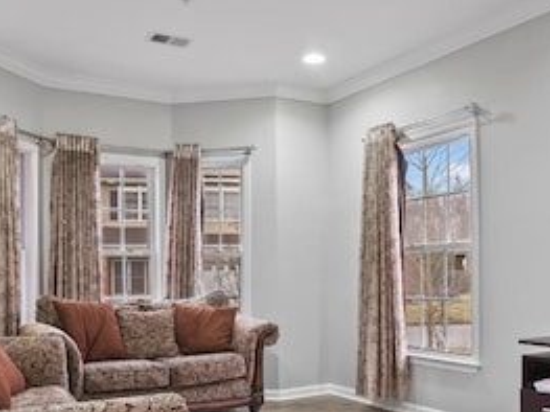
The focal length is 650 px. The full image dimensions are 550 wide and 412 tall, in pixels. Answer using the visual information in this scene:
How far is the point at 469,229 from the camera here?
4573 mm

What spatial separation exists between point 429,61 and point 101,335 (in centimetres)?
328

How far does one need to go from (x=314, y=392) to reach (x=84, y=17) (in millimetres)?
3614

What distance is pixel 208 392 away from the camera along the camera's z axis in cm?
487

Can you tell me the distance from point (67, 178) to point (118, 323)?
4.43ft

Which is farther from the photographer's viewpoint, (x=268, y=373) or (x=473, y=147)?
(x=268, y=373)

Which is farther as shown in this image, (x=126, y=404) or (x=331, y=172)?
(x=331, y=172)

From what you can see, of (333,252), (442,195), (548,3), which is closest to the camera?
(548,3)

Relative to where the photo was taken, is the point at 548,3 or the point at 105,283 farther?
the point at 105,283

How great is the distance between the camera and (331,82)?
234 inches

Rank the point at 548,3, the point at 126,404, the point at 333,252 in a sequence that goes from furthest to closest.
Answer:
the point at 333,252
the point at 548,3
the point at 126,404

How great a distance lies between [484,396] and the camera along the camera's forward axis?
169 inches

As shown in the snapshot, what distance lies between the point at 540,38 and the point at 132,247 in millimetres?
3929

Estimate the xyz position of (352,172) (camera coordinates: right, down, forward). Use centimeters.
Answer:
(71, -29, 578)

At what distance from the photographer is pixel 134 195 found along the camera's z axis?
20.4 ft

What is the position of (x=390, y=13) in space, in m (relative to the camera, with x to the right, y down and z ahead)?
(0.79, -1.29, 4.42)

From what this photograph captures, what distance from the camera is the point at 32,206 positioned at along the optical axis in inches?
220

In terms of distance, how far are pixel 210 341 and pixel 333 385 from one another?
136cm

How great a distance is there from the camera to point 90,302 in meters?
5.31

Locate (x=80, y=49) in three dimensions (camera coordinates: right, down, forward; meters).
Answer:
(-1.47, -1.19, 5.22)

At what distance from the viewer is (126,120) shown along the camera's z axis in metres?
6.07

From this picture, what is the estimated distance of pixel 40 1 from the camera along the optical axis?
434 cm

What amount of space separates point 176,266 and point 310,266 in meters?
1.22
